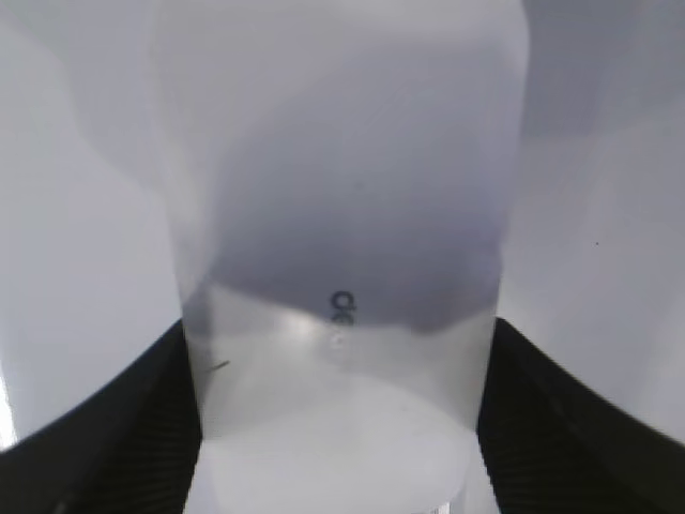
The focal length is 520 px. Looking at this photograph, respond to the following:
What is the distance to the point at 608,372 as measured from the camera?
0.260 m

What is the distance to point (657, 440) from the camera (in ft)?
0.242

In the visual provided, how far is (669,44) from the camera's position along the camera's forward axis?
221mm

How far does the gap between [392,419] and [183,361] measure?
0.147 ft

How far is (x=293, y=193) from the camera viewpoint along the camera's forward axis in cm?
8.8

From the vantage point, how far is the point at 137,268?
22.1 cm

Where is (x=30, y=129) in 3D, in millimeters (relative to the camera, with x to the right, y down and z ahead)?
(-121, -42, 204)

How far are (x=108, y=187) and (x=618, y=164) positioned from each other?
216mm

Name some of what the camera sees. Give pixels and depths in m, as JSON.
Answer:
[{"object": "eraser", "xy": [343, 322], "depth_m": 0.099}]

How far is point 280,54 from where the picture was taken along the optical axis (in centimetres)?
8.0

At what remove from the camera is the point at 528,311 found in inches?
9.75

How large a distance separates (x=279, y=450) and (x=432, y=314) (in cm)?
4.5

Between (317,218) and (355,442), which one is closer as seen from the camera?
(317,218)

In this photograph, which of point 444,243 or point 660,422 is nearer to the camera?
point 444,243

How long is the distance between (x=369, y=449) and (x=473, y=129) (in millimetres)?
71

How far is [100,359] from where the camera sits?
0.230 m

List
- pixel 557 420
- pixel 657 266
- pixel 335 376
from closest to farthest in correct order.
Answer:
pixel 557 420, pixel 335 376, pixel 657 266

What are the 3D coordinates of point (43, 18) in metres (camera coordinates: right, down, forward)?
(-0.112, -0.081, 0.196)
